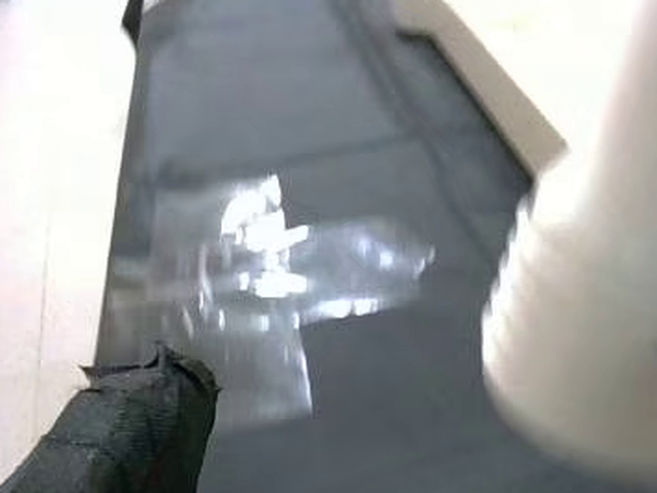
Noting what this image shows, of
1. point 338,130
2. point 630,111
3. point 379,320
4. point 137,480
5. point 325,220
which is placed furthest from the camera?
point 338,130

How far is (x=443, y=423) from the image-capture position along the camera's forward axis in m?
0.238

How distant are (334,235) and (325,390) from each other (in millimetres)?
93

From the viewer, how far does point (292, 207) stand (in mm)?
356

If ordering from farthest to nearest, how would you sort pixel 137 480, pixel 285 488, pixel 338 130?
pixel 338 130, pixel 285 488, pixel 137 480

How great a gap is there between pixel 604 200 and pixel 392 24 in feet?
1.442

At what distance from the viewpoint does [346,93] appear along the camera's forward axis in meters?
0.452

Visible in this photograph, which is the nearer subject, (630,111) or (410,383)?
(630,111)

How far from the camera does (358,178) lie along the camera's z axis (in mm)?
372

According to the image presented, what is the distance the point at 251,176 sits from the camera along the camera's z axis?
386 millimetres

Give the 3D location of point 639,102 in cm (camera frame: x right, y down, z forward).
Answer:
(4.8, -2.2, 11.3)

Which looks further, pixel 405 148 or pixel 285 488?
pixel 405 148

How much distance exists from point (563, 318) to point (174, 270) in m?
0.226

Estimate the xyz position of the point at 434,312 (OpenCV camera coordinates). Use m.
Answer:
(0.040, 0.025, 0.282)

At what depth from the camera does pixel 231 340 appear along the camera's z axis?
0.937 ft

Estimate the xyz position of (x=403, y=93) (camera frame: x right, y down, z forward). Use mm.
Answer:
(44, -89, 443)

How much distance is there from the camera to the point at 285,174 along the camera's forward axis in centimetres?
38.2

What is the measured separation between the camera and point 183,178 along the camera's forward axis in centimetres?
39.3

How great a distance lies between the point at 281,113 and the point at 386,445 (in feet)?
0.831

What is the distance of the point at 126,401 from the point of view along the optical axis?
8.3 centimetres

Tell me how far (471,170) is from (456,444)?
167mm

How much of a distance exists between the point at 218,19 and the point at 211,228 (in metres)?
0.286

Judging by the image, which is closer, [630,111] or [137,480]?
[137,480]
